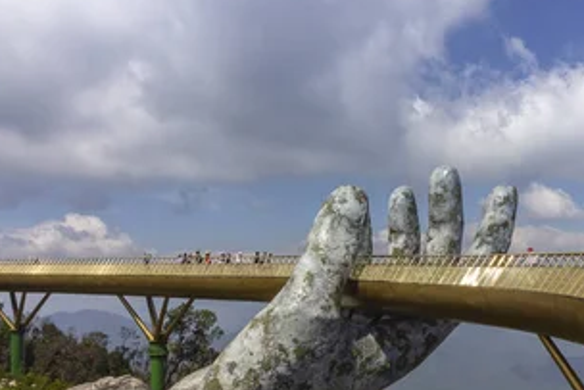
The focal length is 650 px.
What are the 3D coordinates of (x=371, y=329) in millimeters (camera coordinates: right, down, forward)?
(2888, 4837, 22999)

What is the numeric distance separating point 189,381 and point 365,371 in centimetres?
635

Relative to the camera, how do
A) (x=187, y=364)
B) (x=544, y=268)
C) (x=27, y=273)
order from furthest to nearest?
(x=187, y=364) → (x=27, y=273) → (x=544, y=268)

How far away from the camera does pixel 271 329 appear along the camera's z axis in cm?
2158

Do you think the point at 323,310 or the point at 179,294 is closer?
the point at 323,310

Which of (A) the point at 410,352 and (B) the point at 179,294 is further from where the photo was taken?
(B) the point at 179,294

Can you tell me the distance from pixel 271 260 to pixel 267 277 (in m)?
1.46

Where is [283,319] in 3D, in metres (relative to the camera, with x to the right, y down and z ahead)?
(-0.22, 4.13, 21.52)

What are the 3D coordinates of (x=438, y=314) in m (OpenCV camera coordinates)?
(4.50, 3.66, 19.37)

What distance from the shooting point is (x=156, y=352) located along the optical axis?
34447mm

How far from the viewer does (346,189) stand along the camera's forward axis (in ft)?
77.0

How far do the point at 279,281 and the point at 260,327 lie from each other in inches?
150

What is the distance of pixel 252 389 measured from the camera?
70.4 feet

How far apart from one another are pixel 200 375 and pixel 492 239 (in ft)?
38.6

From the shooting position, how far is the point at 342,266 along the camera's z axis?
22.1 meters

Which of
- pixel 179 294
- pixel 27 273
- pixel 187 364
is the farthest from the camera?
pixel 187 364

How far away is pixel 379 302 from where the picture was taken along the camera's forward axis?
70.0ft

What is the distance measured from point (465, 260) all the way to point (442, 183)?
6948 millimetres

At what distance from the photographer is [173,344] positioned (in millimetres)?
53628

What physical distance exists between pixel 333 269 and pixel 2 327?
48113mm

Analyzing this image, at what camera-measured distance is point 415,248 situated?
2498 cm

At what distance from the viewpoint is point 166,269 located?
102 feet

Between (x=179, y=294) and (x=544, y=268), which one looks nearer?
(x=544, y=268)
